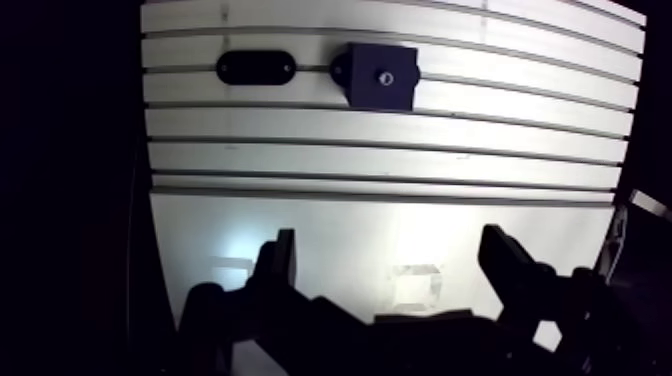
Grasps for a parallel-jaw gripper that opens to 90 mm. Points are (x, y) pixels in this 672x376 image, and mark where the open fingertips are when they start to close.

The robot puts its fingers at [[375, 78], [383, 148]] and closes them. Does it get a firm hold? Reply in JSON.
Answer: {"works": false, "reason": "finger_hits_object"}

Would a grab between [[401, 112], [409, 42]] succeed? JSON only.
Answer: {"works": true}

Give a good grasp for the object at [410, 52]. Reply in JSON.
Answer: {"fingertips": [[373, 38], [386, 110]]}

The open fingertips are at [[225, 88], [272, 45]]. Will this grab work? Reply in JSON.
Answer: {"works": false, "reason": "slips"}

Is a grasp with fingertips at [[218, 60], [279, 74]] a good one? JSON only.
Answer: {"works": false, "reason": "too_narrow"}

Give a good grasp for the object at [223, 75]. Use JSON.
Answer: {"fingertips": [[255, 91], [256, 42]]}

